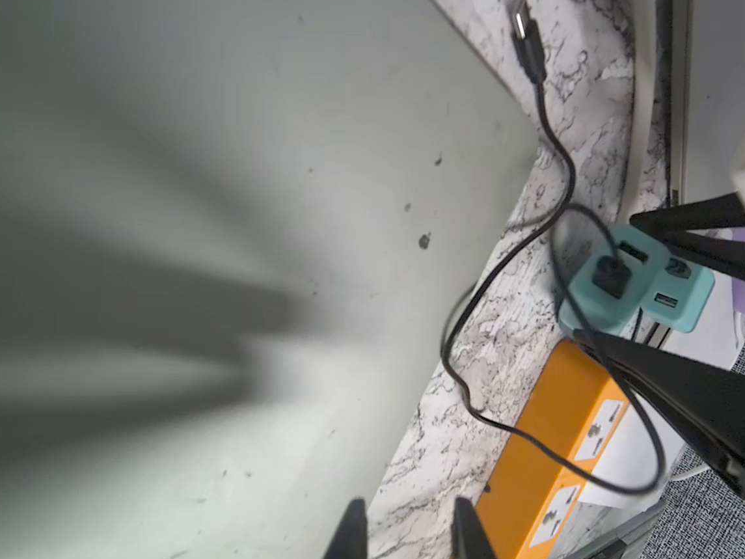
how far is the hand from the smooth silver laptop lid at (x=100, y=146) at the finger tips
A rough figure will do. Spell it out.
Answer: eighty-eight millimetres
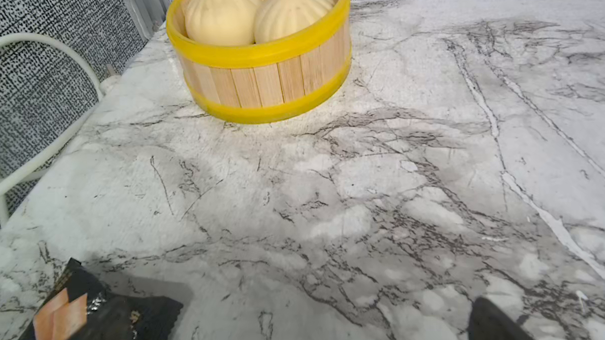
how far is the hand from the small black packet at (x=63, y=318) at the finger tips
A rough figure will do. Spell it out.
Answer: one hundred forty-three millimetres
